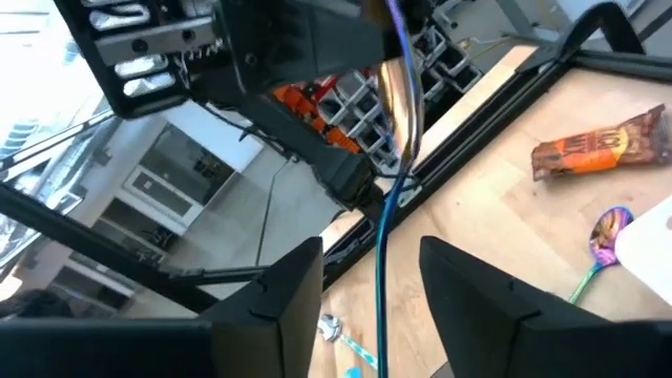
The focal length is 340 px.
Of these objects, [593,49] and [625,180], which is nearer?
[625,180]

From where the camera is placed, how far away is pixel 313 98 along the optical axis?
7.422 ft

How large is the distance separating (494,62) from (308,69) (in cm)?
262.3

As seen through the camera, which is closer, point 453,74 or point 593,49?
point 593,49

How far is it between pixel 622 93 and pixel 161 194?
17.321ft

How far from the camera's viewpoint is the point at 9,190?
51.3cm

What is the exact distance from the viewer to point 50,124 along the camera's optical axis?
3.748m

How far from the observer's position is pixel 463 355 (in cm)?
7.7

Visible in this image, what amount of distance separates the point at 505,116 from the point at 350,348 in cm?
42.8

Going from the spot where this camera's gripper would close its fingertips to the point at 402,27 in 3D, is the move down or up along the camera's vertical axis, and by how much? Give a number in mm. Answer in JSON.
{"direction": "up", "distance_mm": 72}

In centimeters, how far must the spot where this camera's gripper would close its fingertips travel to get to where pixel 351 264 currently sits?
52.9

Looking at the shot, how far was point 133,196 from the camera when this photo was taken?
472.2 cm

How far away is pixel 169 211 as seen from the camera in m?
4.914

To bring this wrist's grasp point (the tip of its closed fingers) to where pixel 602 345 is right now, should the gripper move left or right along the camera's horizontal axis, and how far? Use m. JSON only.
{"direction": "right", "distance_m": 0.022}

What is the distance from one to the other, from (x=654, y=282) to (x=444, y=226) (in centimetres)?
28.7

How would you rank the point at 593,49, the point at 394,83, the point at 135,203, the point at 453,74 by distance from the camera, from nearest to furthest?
1. the point at 394,83
2. the point at 593,49
3. the point at 453,74
4. the point at 135,203

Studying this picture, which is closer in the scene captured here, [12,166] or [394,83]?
[394,83]

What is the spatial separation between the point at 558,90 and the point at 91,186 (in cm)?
544.4

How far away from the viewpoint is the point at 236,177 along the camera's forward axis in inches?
199.30

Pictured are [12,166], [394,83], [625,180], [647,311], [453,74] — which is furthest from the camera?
[12,166]

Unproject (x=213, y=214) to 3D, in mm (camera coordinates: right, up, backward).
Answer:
(-1893, -357, -5161)

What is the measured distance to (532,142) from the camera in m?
0.468

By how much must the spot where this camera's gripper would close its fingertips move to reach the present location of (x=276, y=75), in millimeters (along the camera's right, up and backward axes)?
(-39, 72, -46)

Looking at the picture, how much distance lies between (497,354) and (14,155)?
16.167 ft

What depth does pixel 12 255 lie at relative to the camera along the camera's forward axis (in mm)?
3883

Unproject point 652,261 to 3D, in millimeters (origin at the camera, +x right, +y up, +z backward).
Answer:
(216, -48, -229)

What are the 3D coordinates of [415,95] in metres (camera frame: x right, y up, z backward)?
(0.027, 0.033, -0.117)
